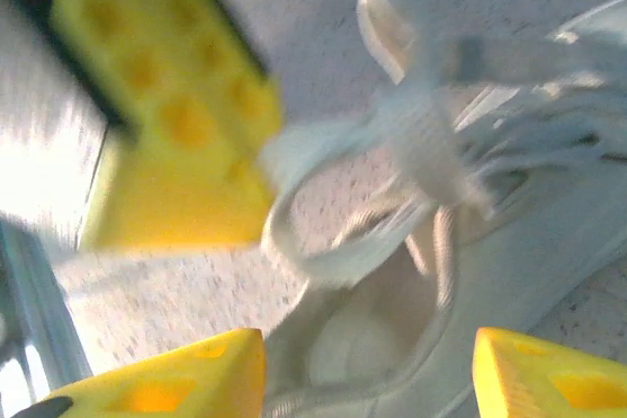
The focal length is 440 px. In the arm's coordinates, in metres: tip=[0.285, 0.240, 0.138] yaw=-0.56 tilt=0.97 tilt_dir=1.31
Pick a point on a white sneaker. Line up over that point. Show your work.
White sneaker: at (509, 204)
Where the gripper would land: (480, 374)
Gap right in the picture ≈ 0.028 m
Gap up in the picture ≈ 0.051 m
Picture right, in the arm's axes = (cos(yaw), sin(yaw)) = (cos(-0.56), sin(-0.56)) = (0.847, -0.531)
Picture up, in the arm's axes = (-sin(yaw), cos(yaw)) = (0.531, 0.847)
Move = gap right × picture right + gap up × picture up = 0.028 × (0.847, -0.531) + 0.051 × (0.531, 0.847) = (0.051, 0.028) m
New position = tip + move = (0.285, 0.240) + (0.051, 0.028) = (0.336, 0.268) m
Length of the move = √(0.051² + 0.028²) = 0.058 m
Lined up before moving (within 0.02 m)? 0.058 ≥ 0.02, so no
